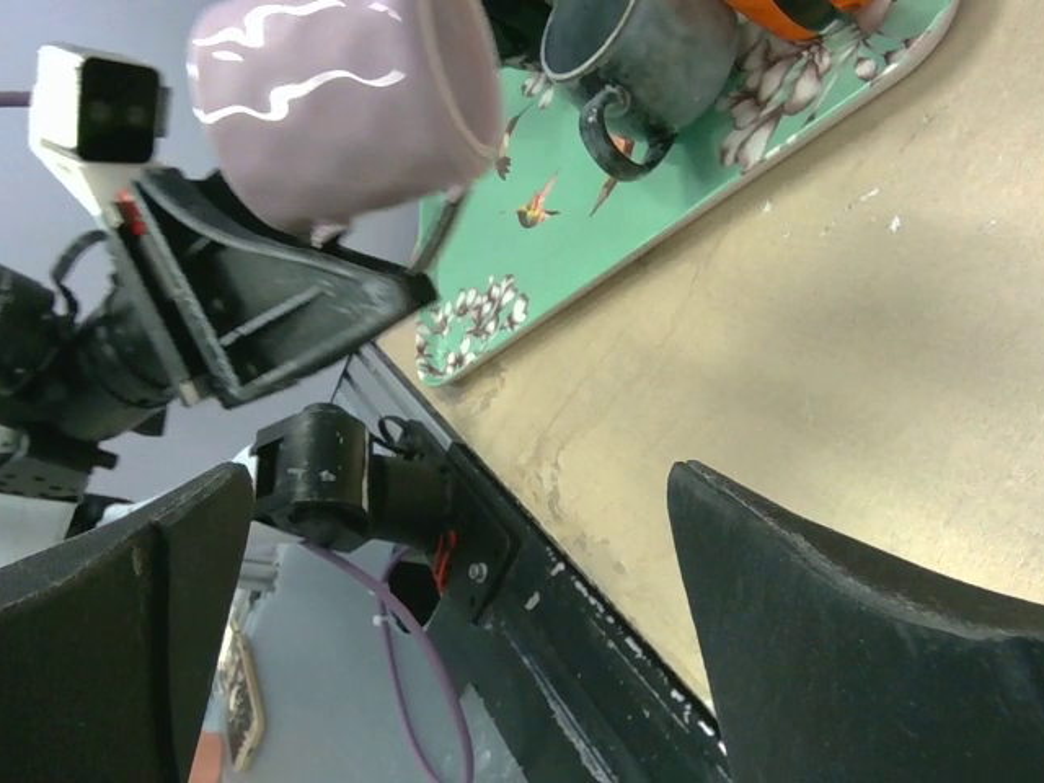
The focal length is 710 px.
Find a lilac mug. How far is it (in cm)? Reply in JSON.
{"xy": [345, 90], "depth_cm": 22.3}
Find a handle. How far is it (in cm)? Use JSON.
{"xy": [623, 170], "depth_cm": 38.2}
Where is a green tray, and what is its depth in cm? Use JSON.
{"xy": [517, 265], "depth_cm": 55.1}
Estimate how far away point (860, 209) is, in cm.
32.2
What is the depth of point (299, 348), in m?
0.282
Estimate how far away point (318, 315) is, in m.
0.276
